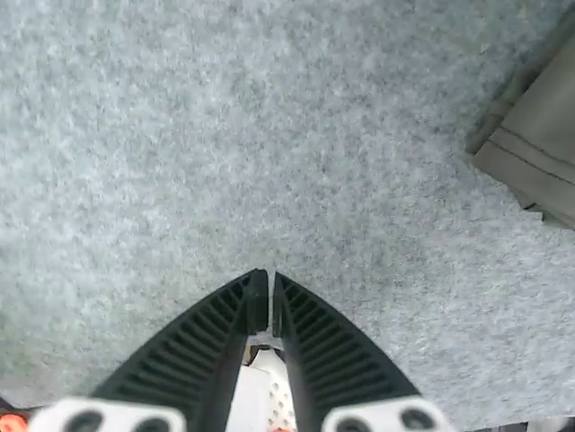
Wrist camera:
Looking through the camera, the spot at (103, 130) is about twenty centimetres away.
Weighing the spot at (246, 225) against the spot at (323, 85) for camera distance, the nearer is the spot at (323, 85).
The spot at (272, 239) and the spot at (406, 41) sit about twelve centimetres from each other.
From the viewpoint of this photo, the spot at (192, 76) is eighteen centimetres away.
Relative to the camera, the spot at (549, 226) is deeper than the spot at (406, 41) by four centimetres.
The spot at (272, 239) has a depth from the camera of twenty-two centimetres.
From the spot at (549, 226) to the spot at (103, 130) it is twenty-three centimetres.
